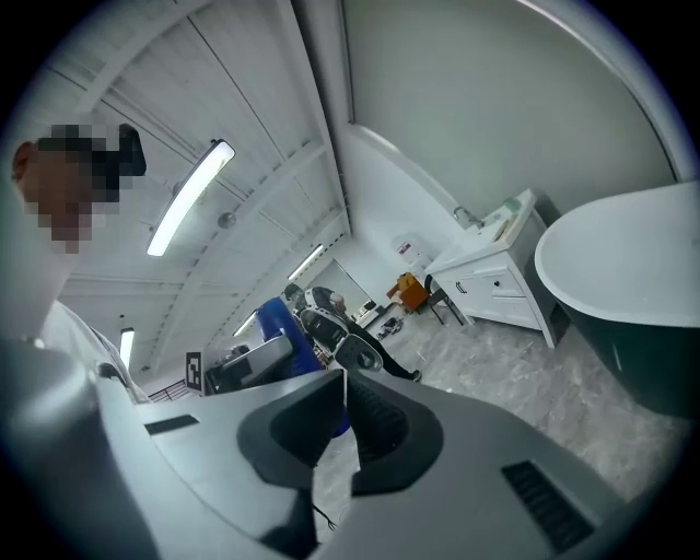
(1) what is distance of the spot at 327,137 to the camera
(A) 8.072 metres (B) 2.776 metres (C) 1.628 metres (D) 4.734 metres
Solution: C
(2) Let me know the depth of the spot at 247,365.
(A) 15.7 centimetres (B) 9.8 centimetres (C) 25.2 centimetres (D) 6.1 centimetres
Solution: A
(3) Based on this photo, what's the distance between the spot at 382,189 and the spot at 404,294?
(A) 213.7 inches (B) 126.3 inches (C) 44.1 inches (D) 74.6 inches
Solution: D
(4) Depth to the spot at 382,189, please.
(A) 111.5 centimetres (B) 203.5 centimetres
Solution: B
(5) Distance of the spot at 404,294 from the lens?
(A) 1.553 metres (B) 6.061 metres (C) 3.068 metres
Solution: C
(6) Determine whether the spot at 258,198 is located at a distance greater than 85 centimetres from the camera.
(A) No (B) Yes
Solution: B
